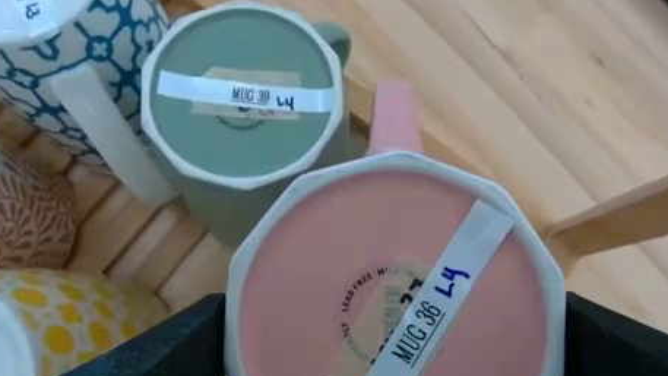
Q1. Which edge of the image, left or right, should be trimmed inward to remove the upturned pale pink ceramic mug seen at column 396, row 328 while keeping the sage-green mug seen at column 244, row 103? Answer in JSON.
A1. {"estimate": "right"}

Q2. From the camera's view, which of left or right makes the statement 'the sage-green mug seen at column 244, row 103 lies to the ___ of the upturned pale pink ceramic mug seen at column 396, row 328' untrue? Answer in JSON.
A2. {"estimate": "right"}

Q3. With pixel rows counted downward from the top edge, which has the larger row number, the upturned pale pink ceramic mug seen at column 396, row 328 or the sage-green mug seen at column 244, row 103? Answer in JSON.
A3. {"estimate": "the upturned pale pink ceramic mug"}

Q4. Scanning this photo from bottom to top, which of the upturned pale pink ceramic mug seen at column 396, row 328 or the sage-green mug seen at column 244, row 103 do you reach last? Answer in JSON.
A4. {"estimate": "the sage-green mug"}

